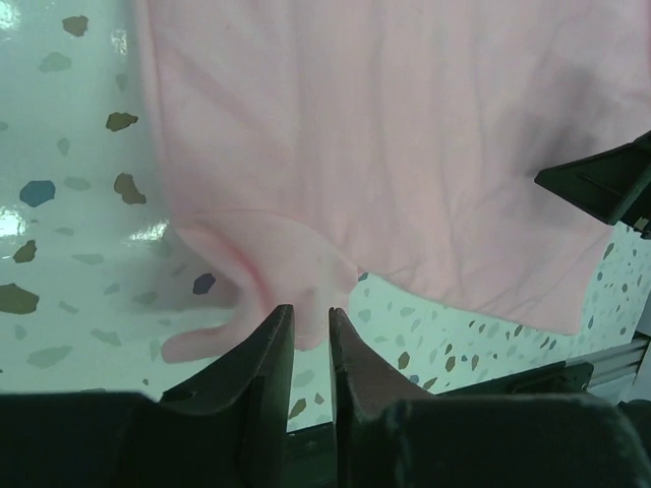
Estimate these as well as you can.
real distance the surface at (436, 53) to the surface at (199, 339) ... 0.263 metres
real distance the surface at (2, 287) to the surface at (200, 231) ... 0.101 metres
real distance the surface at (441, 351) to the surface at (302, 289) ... 0.192 metres
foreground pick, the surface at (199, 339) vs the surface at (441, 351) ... the surface at (199, 339)
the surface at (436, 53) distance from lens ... 0.290 metres
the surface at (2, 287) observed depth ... 0.198 metres
